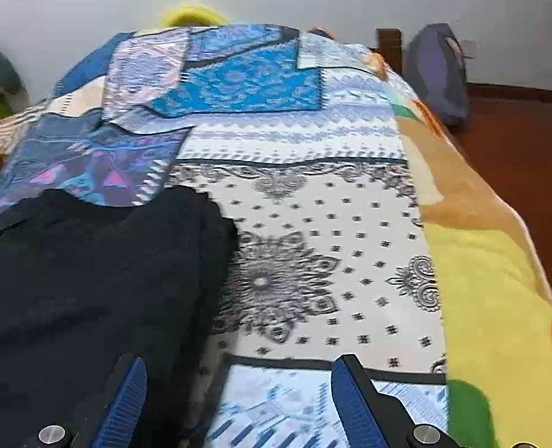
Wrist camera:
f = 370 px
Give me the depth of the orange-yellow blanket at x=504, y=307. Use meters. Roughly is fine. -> 0.21
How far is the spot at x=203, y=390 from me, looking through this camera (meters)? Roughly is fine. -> 0.17
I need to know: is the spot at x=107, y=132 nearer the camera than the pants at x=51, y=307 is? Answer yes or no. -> no
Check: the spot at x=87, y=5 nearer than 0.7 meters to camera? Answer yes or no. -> no
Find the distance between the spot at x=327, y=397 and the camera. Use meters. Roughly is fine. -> 0.17
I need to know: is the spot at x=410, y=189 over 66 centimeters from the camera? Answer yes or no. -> no
